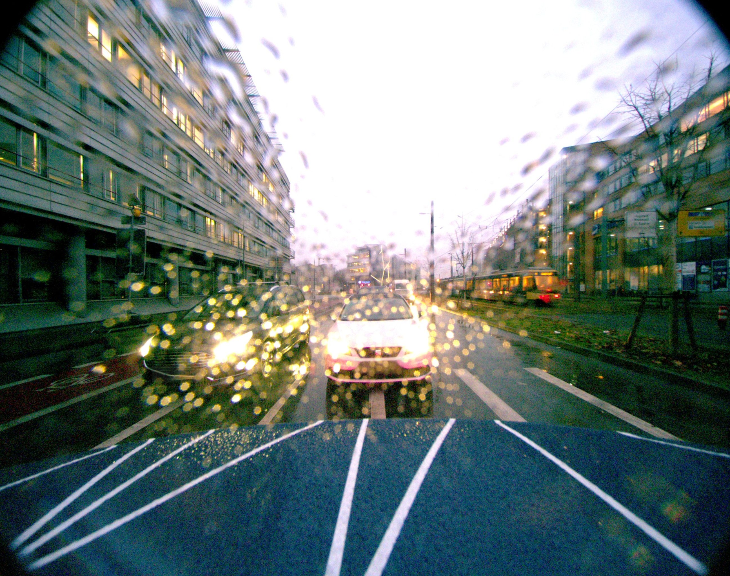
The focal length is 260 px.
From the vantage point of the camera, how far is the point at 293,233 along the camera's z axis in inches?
2018

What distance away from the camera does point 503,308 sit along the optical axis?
64.5 ft

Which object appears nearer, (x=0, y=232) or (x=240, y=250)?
(x=0, y=232)

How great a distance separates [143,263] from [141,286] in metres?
6.17

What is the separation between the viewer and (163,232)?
1516 cm

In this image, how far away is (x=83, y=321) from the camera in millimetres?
11071

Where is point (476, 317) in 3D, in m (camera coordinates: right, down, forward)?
(5.37, 1.28, 12.53)

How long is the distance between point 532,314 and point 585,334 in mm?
7794

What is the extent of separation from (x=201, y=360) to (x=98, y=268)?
14.4m

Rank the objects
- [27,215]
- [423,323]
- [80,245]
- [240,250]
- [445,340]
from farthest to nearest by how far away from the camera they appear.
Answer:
1. [240,250]
2. [80,245]
3. [27,215]
4. [445,340]
5. [423,323]

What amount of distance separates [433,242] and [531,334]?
17.2 m

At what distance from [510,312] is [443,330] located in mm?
8822

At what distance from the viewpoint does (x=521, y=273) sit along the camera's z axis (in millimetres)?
21866

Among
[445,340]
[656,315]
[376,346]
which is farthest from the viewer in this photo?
[656,315]

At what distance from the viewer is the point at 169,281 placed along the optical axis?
1675 cm

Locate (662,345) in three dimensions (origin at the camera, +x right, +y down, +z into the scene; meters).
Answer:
(7.99, 1.48, 6.92)

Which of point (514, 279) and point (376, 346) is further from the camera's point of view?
point (514, 279)

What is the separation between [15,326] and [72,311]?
192 centimetres

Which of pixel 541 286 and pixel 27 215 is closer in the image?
pixel 27 215

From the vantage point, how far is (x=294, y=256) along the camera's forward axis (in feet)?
173

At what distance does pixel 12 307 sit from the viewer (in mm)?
9335

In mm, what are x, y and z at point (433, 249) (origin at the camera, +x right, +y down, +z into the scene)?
(6340, -3884, 24062)

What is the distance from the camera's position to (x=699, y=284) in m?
29.7
